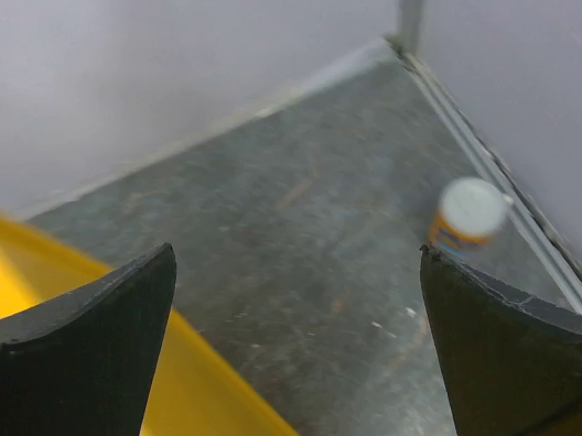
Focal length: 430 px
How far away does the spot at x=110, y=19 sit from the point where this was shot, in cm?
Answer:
48.7
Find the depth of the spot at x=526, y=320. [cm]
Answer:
8.3
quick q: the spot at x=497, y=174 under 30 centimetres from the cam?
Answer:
No.
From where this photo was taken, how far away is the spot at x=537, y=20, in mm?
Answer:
451
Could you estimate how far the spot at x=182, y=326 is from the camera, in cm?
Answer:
57.3
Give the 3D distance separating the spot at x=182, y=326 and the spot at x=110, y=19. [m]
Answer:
0.384
